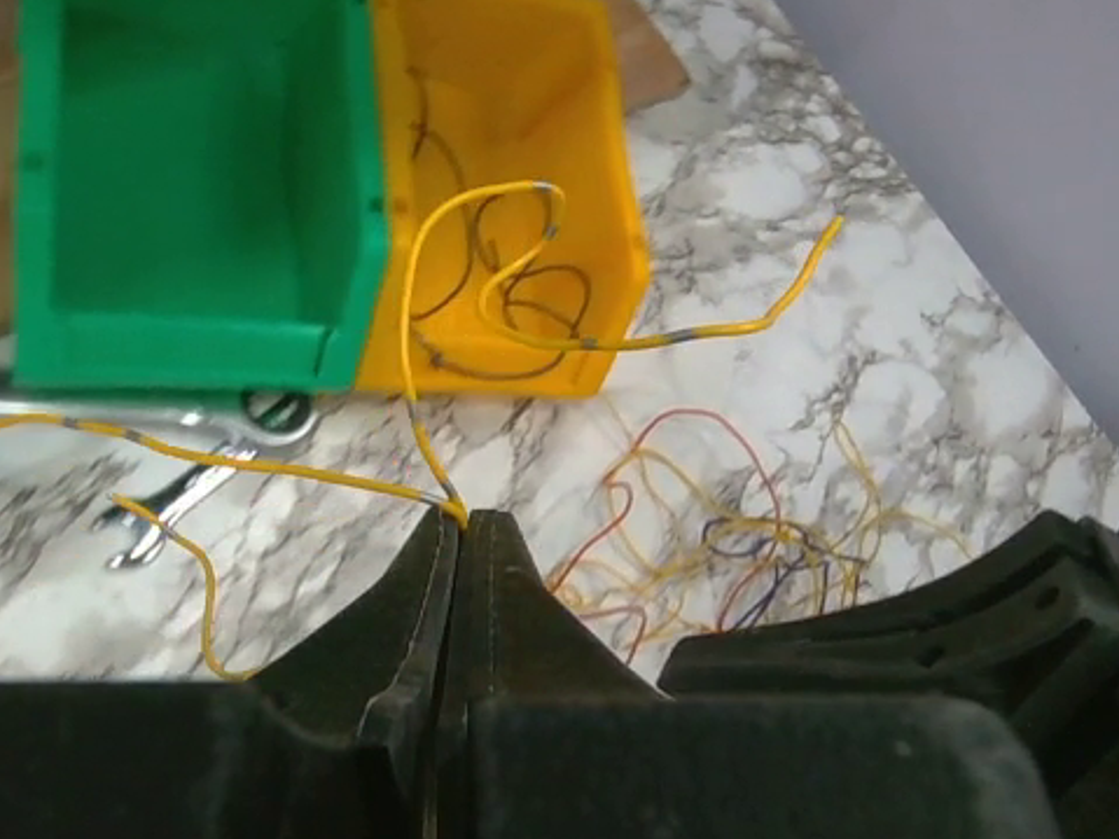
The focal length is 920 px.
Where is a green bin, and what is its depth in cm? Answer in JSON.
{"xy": [206, 232], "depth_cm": 37.8}
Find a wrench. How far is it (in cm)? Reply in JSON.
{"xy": [288, 419], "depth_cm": 36.9}
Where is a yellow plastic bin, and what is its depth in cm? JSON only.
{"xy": [496, 68], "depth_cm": 44.5}
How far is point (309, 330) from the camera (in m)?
0.344
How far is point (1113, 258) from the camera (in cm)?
61.0
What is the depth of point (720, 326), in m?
0.492
